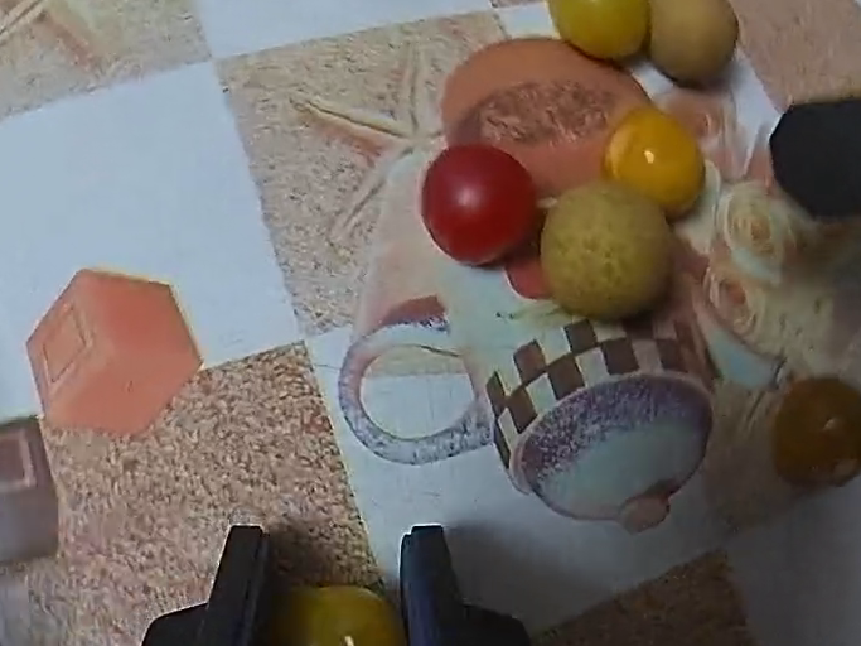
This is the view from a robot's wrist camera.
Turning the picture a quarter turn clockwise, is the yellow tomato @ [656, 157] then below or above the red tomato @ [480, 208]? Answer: below
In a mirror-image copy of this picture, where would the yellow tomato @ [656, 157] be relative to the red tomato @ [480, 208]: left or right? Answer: left
